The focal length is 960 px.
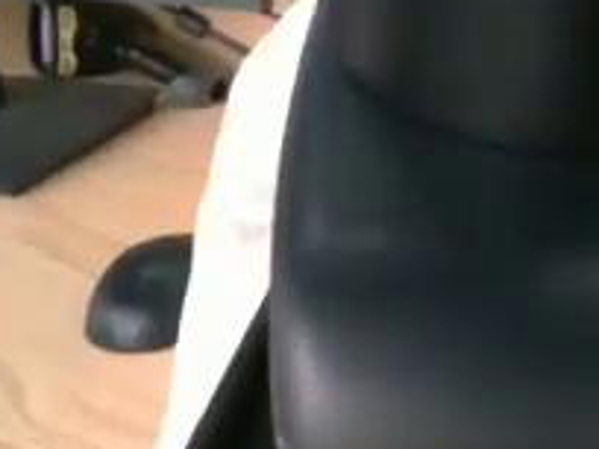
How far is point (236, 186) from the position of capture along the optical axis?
12.43 inches

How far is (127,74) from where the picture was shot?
80.3 cm

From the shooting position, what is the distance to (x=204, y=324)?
302 mm

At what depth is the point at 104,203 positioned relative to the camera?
59.7cm

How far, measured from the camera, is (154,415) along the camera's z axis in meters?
0.39

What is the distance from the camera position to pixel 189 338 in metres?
0.30

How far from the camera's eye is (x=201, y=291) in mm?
305
